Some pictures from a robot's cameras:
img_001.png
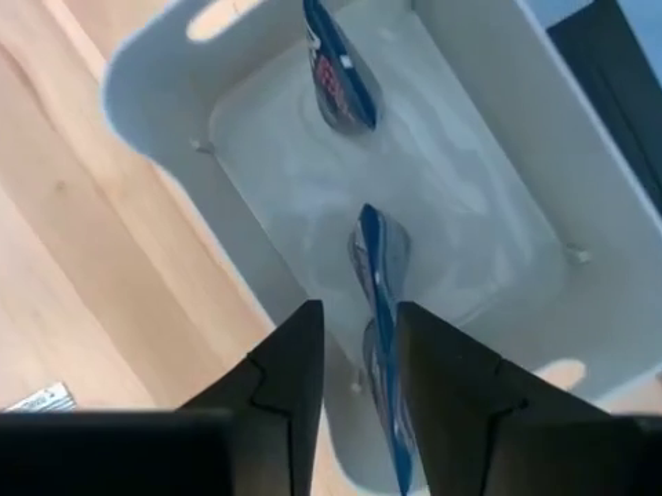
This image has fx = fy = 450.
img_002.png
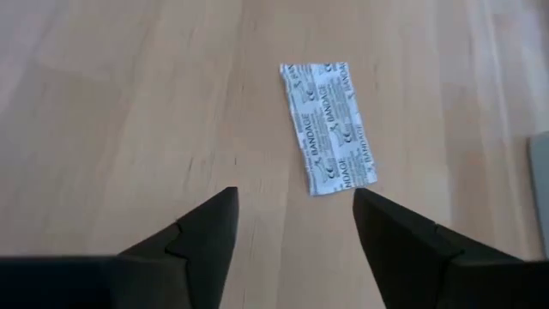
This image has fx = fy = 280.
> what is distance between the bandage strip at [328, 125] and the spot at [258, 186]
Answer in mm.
around 67 millimetres
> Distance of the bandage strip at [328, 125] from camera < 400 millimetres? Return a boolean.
true
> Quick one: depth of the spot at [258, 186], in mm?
around 160 millimetres
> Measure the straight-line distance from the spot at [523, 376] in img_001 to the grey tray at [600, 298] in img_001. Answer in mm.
around 149 millimetres
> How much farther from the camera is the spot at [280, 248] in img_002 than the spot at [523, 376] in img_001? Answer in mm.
86 millimetres
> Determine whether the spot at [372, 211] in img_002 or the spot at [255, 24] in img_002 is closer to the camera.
the spot at [372, 211] in img_002
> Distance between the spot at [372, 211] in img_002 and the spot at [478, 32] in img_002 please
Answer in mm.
around 320 millimetres
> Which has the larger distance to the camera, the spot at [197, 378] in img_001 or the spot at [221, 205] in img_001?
the spot at [197, 378] in img_001
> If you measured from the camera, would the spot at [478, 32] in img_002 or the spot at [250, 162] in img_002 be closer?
the spot at [250, 162] in img_002
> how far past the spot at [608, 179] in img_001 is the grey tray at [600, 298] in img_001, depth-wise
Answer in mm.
around 39 millimetres
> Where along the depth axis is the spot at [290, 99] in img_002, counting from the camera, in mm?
around 181 millimetres
